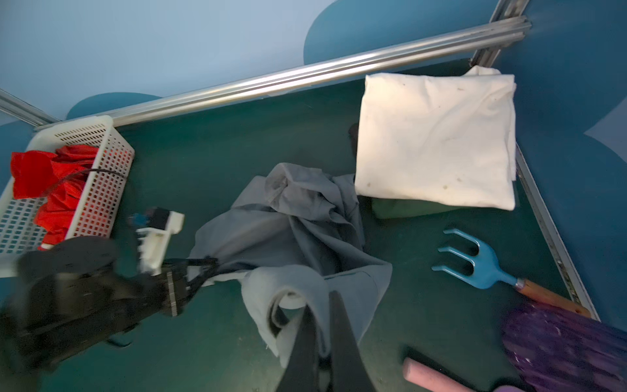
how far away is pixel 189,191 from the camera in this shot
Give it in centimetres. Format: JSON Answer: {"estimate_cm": 54.8}
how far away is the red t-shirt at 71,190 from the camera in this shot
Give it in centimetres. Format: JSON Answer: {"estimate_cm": 48.5}
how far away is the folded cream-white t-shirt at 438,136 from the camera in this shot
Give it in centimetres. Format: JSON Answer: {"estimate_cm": 37.7}
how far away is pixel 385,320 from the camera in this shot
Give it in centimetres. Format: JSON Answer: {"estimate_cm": 36.8}
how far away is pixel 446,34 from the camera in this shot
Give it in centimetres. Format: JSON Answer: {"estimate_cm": 45.4}
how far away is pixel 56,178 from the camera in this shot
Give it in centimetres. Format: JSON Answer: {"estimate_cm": 54.4}
